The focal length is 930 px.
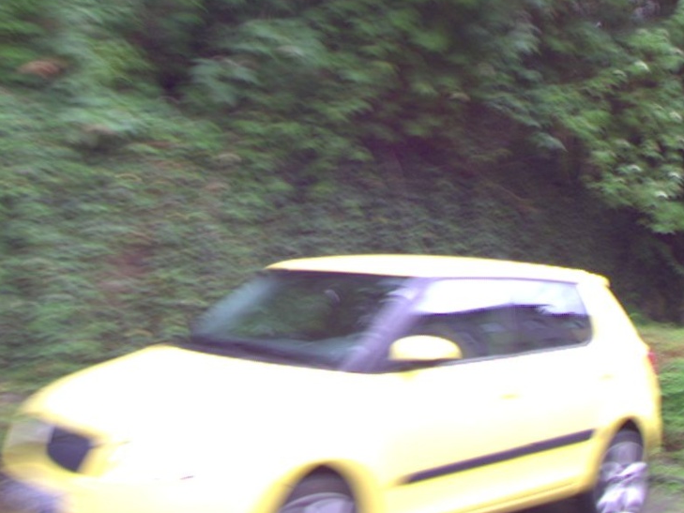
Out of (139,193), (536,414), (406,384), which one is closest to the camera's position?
(406,384)

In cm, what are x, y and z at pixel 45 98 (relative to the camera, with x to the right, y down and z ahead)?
(-208, -107, 641)

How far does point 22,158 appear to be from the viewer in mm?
6112

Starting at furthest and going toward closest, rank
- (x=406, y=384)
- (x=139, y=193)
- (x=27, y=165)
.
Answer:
(x=139, y=193)
(x=27, y=165)
(x=406, y=384)

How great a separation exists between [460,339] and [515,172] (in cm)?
498

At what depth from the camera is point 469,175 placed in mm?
9436

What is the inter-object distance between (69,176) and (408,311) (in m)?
3.06

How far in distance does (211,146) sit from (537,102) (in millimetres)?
3243

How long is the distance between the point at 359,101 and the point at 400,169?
705 millimetres

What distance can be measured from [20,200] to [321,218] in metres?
2.75

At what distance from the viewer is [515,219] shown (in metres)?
9.82

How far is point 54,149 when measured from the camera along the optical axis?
6.27 metres

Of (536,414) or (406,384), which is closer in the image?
(406,384)

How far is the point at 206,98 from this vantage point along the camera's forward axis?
25.7ft

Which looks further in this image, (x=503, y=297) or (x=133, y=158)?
(x=133, y=158)

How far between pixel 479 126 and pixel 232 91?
2870 millimetres

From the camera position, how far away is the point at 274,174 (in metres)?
7.65

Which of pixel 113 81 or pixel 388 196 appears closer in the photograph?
pixel 113 81

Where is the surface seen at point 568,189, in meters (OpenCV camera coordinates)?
(2.50, -0.71, 10.72)

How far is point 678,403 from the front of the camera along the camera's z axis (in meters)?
7.63

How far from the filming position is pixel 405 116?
8.76m

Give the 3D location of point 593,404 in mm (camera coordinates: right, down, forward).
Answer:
(1368, 784, 5236)

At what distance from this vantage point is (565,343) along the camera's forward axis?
510 cm
